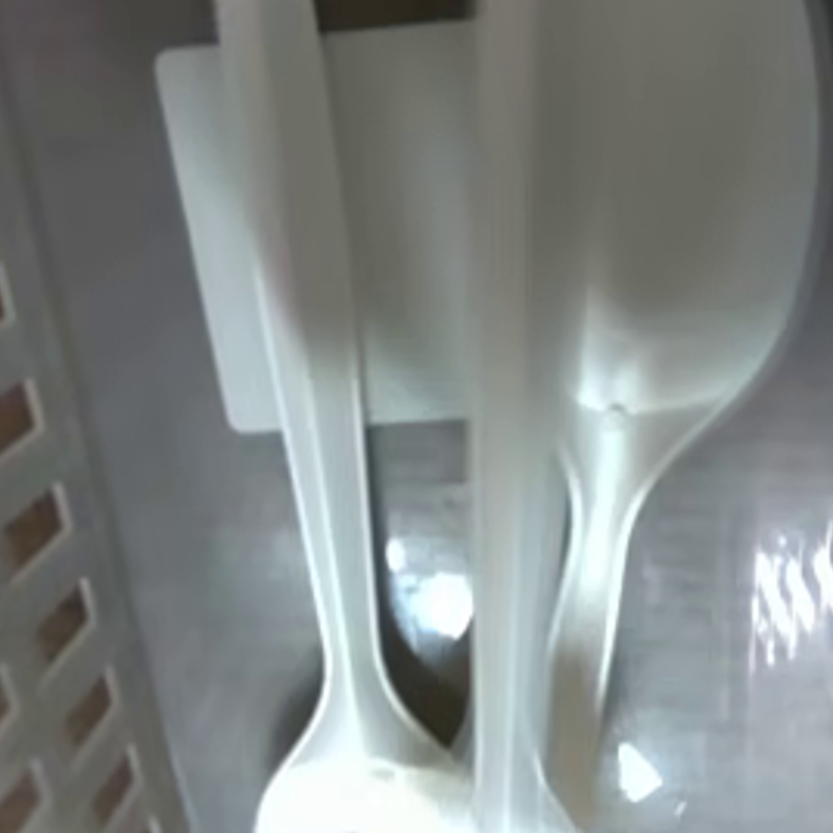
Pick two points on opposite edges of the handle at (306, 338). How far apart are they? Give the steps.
Actual size ≈ 1.1 cm
Edges: (268, 344), (354, 332)
Size in the image = √((354 - 268)² + (344 - 332)²) = 87 px
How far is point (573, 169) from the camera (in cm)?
11.8
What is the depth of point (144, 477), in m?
0.139
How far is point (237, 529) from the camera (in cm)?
14.2
